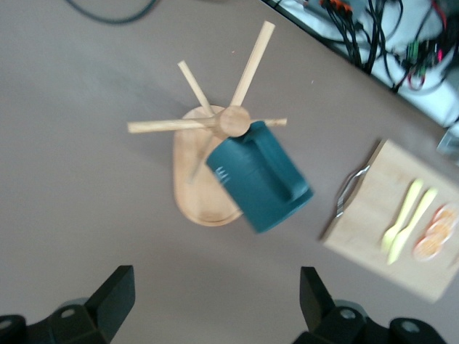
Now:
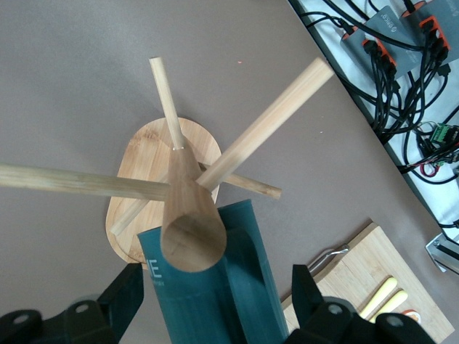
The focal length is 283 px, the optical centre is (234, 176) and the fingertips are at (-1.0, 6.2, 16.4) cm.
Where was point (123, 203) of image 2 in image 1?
[184, 175]
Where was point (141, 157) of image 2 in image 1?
[186, 143]
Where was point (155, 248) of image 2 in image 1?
[220, 154]
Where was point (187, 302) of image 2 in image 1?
[244, 180]
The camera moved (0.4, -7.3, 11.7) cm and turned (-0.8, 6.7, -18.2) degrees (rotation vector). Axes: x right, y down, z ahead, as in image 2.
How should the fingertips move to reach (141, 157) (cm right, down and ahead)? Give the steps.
Same point in image 1: (186, 143)
Lens distortion: small
With the camera's turn undone = (186, 143) rotated by (0.8, -6.7, 18.2) degrees = (165, 119)
Shift in y = 119 − 157 = -38 px
Pixels from centre = 119 − 176 = -57 px
Depth = (focal length × move down − pixels from centre × move ahead) ÷ shift = (283 × (-7.3) − (-57) × 11.7) ÷ (-38) = (-2065.9 − (-666.9)) ÷ (-38) = -1399 ÷ (-38) = 36.8 cm
Right of the camera = (x − centre x) × depth ÷ focal length = (141 − 234) × 36.8 ÷ 283 = -12.1 cm
Down from the camera = (y − centre y) × depth ÷ focal length = (157 − 176) × 36.8 ÷ 283 = -2.5 cm
From the fingertips = (right, down, depth) − fingertips = (-12.1, -2.5, 36.8) − (-1.0, 6.2, 16.4) = (-11.1, -8.7, 20.4) cm
Between the fingers? no
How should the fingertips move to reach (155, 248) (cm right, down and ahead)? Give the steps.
Same point in image 1: (220, 154)
Lens distortion: small
With the camera's turn undone = (220, 154) rotated by (0.8, -6.7, 18.2) degrees = (195, 141)
Shift in y = 141 − 248 = -107 px
Pixels from centre = 141 − 176 = -35 px
Depth = (focal length × move down − pixels from centre × move ahead) ÷ shift = (283 × (-7.3) − (-35) × 11.7) ÷ (-107) = (-2065.9 − (-409.5)) ÷ (-107) = -1656.4 ÷ (-107) = 15.5 cm
Right of the camera = (x − centre x) × depth ÷ focal length = (155 − 234) × 15.5 ÷ 283 = -4.3 cm
Down from the camera = (y − centre y) × depth ÷ focal length = (248 − 176) × 15.5 ÷ 283 = 3.9 cm
From the fingertips = (right, down, depth) − fingertips = (-4.3, 3.9, 15.5) − (-1.0, 6.2, 16.4) = (-3.3, -2.3, -0.9) cm
Between the fingers? no
